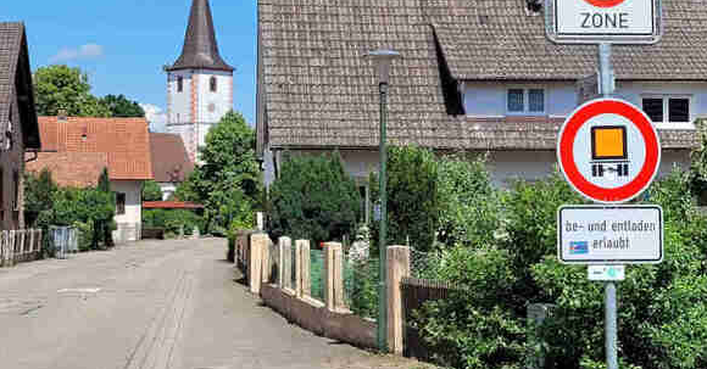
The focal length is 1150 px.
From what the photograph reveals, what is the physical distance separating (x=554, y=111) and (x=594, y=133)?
25.9 metres

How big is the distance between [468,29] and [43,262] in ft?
70.1

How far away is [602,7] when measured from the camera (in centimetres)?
682

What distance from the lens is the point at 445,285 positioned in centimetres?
1292

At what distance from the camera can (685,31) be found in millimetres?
34031

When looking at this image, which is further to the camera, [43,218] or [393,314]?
[43,218]

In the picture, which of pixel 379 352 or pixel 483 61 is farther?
pixel 483 61

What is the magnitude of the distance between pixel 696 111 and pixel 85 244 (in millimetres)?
34906

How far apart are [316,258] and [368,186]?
7.45 metres

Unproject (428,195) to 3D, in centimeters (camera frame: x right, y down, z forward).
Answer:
(147, 21, 2263)

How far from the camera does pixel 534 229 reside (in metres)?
10.6

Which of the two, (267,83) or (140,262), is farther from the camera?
(140,262)

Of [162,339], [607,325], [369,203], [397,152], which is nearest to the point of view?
[607,325]

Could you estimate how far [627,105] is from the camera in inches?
263

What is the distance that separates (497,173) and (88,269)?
1532 centimetres

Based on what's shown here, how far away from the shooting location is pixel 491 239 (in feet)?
38.1

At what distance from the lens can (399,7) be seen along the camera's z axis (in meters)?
34.8

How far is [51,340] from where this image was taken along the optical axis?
1727 centimetres

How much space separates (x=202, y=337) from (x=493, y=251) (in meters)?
7.77

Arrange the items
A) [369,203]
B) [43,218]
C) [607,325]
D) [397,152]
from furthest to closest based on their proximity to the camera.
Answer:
[43,218] > [369,203] > [397,152] > [607,325]

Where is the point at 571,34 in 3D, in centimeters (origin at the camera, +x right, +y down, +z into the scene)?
(127, -88, 679)

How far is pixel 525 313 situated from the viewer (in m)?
11.1

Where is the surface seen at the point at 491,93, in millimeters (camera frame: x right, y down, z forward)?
(3794, -2510, 31799)
